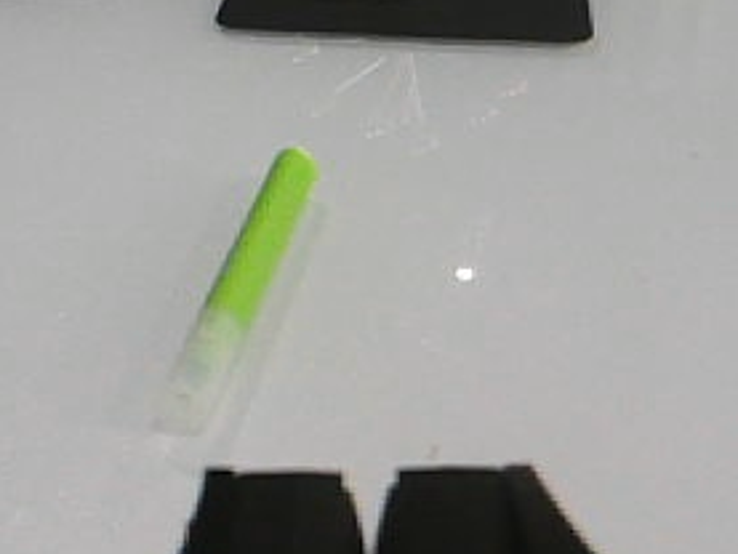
Operator: In this image, is the surface at <291, 182> over 30 inches away from the camera? Answer yes or no.
Robot: no
Operator: In three-dimensional space, how far apart are the surface at <435, 539> and the surface at <443, 374>, in inches? Leave out the unit.
Robot: 10.7
Operator: What's the range from the camera to the surface at <313, 542>, in inches? Leave out the unit.
Robot: 4.1
